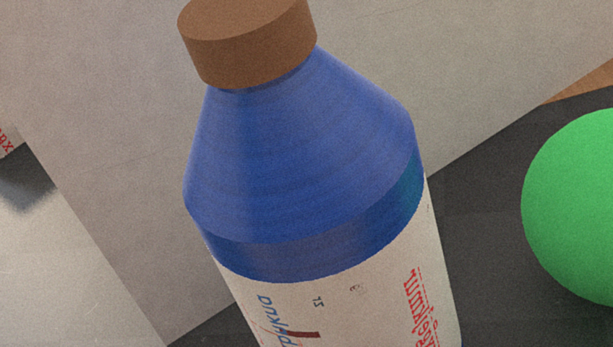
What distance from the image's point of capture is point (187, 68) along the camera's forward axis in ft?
0.777

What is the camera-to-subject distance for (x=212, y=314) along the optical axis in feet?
0.969

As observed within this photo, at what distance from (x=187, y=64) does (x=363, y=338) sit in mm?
107

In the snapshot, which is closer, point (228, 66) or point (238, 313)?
point (228, 66)

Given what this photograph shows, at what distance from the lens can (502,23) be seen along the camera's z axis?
0.300 meters

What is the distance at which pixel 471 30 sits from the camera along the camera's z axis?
293 millimetres

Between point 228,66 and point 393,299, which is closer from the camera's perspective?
point 228,66

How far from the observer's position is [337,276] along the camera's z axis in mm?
175

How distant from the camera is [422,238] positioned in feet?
0.622

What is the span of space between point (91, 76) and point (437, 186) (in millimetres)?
162

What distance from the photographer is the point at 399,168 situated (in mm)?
173

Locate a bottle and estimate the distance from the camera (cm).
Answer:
(310, 187), 16.4 cm

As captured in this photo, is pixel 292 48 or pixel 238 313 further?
pixel 238 313

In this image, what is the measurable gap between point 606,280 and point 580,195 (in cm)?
2.8

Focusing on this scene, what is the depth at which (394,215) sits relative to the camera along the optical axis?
17.5 centimetres

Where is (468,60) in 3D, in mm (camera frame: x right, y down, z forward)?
(68, -48, 300)

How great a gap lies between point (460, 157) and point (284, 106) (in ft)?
0.596

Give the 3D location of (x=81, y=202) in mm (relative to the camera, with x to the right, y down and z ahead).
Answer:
(-76, 10, 240)
